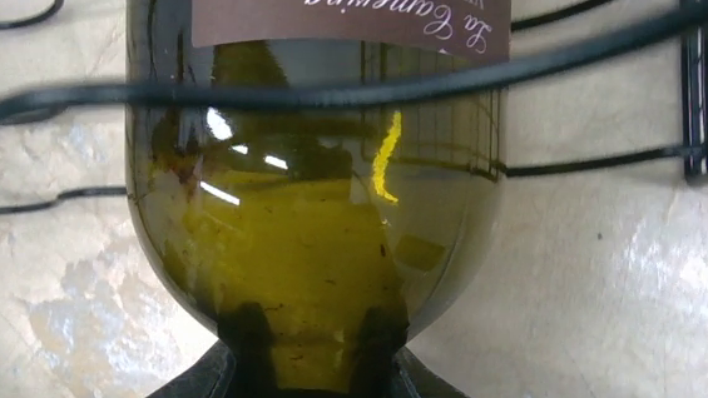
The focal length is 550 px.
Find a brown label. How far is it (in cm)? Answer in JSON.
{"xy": [427, 5], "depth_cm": 9.1}
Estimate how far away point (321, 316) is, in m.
0.097
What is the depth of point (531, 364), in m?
0.161
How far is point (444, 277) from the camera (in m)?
0.104
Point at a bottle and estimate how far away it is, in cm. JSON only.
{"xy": [313, 213], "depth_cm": 9.0}
